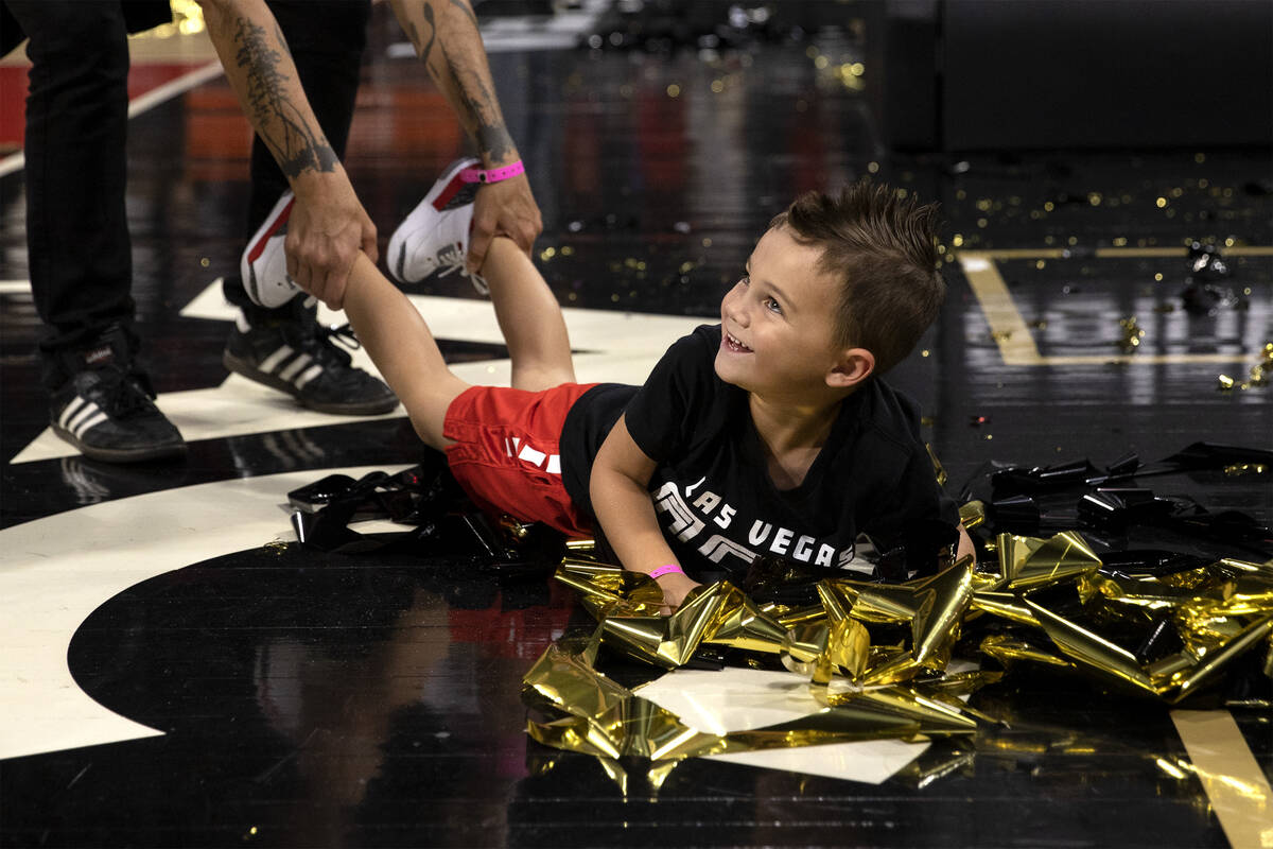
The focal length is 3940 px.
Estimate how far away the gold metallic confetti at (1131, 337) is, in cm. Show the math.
Edge pixels: (1130, 315), (1130, 354)
Actual size parallel to the image plane ≈ 4.8 cm
Size in the image = 354 − 315 = 39 px
Depth = focal length × actual size / size in the image = 3940 × 4.8 / 39 = 484.9 cm
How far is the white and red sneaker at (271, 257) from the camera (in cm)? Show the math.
Edge pixels: (278, 200), (287, 303)
Actual size parallel to the image plane ≈ 11.4 cm
Size in the image = √((287 − 278)² + (303 − 200)²) = 103 px
Depth = focal length × actual size / size in the image = 3940 × 11.4 / 103 = 436.1 cm
